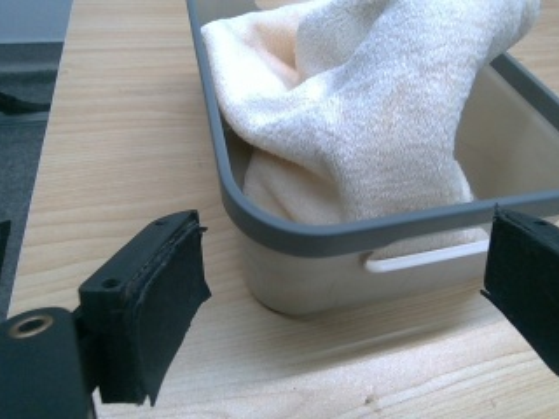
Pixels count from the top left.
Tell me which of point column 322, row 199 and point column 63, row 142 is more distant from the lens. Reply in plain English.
Point column 63, row 142.
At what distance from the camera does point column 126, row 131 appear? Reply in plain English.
About 0.299 meters.
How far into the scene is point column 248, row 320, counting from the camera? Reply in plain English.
It's about 0.207 meters away.
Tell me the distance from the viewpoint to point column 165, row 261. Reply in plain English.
Somewhere near 0.078 meters.
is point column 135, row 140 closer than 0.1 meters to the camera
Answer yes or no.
No.
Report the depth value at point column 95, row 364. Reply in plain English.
0.068 meters, roughly.
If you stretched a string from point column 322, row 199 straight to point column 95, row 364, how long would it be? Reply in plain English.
It comes to 0.133 meters.
